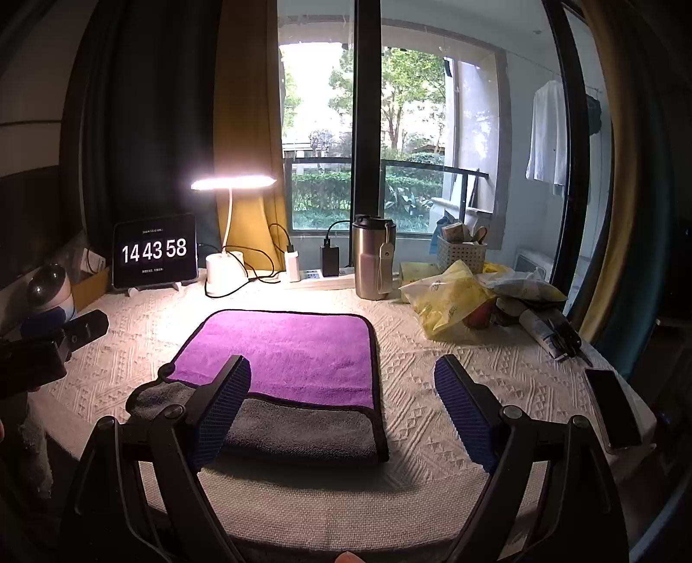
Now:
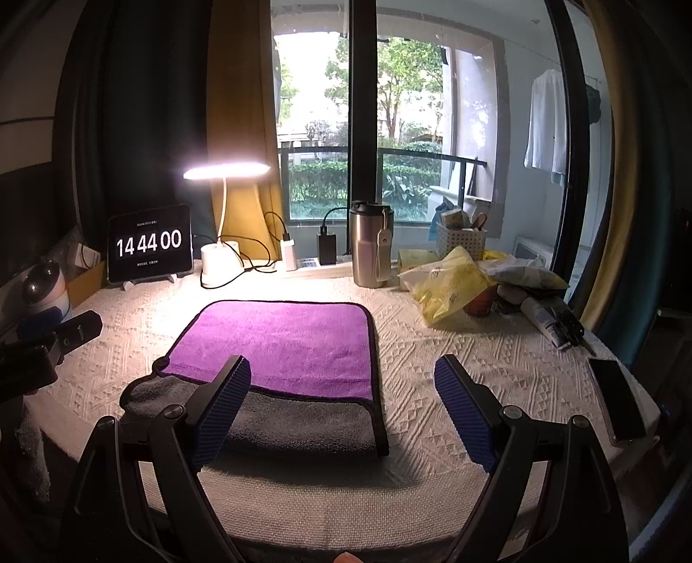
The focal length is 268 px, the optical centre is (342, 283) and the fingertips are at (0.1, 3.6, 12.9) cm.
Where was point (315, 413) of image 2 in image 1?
[318, 421]
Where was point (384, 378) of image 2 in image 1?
[385, 388]
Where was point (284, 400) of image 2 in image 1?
[288, 407]
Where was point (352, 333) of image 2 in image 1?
[354, 344]
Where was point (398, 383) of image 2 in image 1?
[398, 392]
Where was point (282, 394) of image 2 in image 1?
[286, 402]
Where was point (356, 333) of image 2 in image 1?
[357, 344]
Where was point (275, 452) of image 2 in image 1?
[279, 457]
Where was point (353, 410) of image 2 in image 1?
[355, 418]
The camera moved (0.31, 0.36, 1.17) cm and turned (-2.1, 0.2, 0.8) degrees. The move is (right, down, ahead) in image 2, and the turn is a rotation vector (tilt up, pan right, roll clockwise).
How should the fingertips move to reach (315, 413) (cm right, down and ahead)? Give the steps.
Same point in image 1: (318, 421)
Lens distortion: too large to triangulate
Depth by eye: about 25.0 cm
Right of the camera: about -2.7 cm
Down from the camera: about 13.3 cm
Offset = (right, down, depth) - fingertips = (-2.7, 13.3, 25.0) - (0.1, 3.6, 12.9) = (-2.8, 9.7, 12.1) cm
Would closing now pinch that exact spot? no
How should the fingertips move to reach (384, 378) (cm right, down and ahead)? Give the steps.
Same point in image 1: (385, 388)
Lens distortion: small
Without the rotation = (385, 388) rotated by (2.1, -0.2, -0.8) degrees = (385, 376)
Parallax in y = 376 - 378 = -2 px, too small to triangulate
Depth by eye: about 31.1 cm
Right of the camera: about 5.2 cm
Down from the camera: about 11.6 cm
Offset = (right, down, depth) - fingertips = (5.2, 11.6, 31.1) - (0.1, 3.6, 12.9) = (5.1, 8.0, 18.2) cm
Would closing now pinch that exact spot? no
